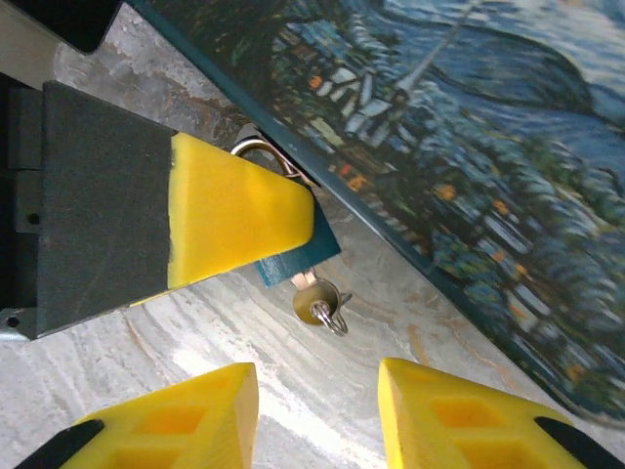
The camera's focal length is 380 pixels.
the depth at the small teal padlock? No need to be exact.

106 millimeters

please estimate depth for the point at (82, 149)
No need to be exact.

86 millimeters

Can you see the starry-night painting? Reply YES or NO.

YES

hey which is further back, the point at (112, 245) or the point at (127, 54)

the point at (127, 54)

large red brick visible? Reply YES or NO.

NO

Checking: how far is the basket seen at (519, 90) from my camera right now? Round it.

can't see any basket

